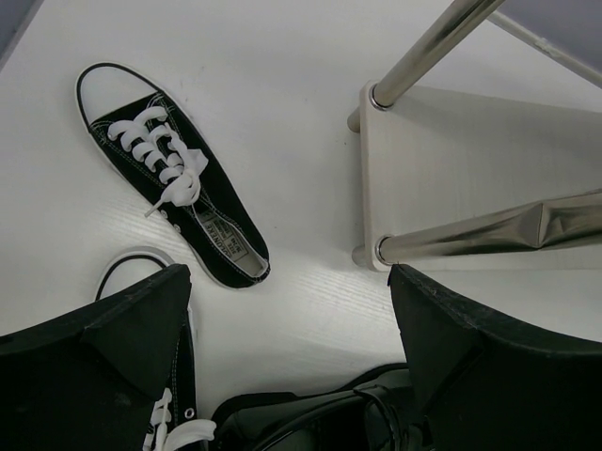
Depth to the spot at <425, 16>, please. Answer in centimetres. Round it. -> roughly 49 centimetres
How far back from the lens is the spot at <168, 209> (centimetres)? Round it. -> roughly 32 centimetres
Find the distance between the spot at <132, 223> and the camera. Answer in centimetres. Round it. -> roughly 36 centimetres
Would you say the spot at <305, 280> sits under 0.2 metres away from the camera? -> no
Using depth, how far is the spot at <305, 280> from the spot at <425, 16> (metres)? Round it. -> roughly 0.39 metres
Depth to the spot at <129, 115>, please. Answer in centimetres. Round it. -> roughly 33 centimetres
